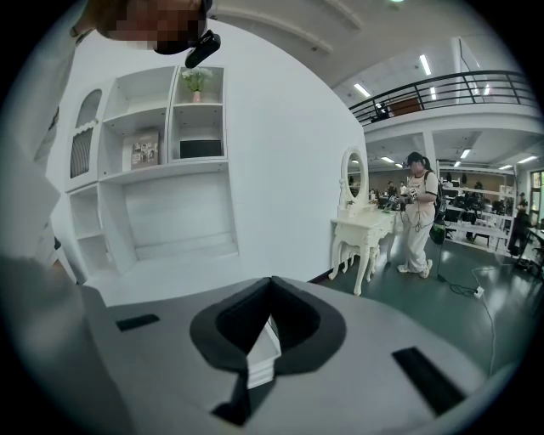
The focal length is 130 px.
Find the distance between the shelf near (174,170) and the camera. (in cm)
=> 54.8
distance from camera to point (190,190)? (in cm)
=> 71.6
Report the depth value at point (261,169). (in cm)
=> 88.3
